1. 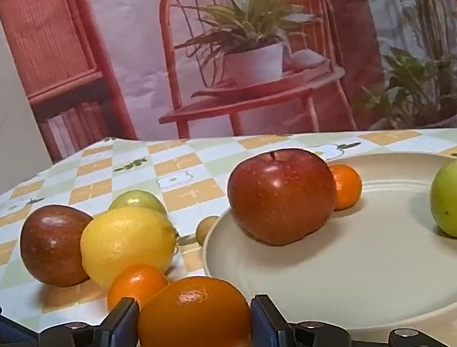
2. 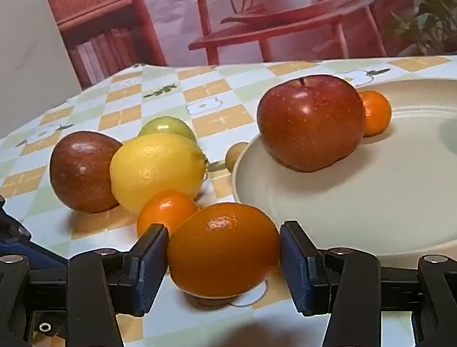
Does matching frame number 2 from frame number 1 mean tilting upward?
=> no
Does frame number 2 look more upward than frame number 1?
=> no
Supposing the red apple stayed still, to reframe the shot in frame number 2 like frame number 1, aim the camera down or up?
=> up
